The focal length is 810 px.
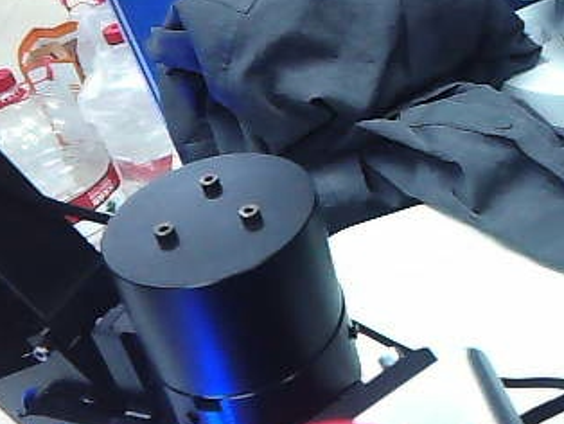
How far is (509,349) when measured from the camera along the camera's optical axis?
40.5 cm

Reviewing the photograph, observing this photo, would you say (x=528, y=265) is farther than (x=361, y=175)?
No

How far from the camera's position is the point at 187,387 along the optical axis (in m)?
0.228

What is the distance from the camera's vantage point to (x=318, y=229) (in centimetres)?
22.5

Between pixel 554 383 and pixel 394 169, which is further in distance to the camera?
pixel 394 169

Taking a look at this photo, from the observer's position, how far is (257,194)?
0.229 m

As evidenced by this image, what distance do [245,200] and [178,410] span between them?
0.204ft

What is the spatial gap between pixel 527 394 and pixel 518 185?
139mm

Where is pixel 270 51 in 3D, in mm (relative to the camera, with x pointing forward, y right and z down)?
(508, -7, -100)

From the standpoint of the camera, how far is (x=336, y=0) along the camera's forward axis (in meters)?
0.515

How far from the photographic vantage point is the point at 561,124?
1.846 ft

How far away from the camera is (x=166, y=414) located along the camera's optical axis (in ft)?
0.861

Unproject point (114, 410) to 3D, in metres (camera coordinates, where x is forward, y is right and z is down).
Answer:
(0.272, -0.051, 0.062)

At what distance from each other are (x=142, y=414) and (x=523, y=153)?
0.292 meters

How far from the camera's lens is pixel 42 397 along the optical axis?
11.40 inches

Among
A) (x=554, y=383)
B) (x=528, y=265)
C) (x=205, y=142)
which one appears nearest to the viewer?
(x=554, y=383)

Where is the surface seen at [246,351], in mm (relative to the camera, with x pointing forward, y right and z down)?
(217, -9, 36)

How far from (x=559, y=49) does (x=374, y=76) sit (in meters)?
0.174

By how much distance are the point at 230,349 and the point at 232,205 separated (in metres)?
0.039

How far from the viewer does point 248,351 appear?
0.712 feet

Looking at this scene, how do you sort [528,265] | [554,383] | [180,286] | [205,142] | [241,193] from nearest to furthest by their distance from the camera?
[180,286], [241,193], [554,383], [528,265], [205,142]

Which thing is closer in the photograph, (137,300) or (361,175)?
(137,300)

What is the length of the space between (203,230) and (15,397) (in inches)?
4.79
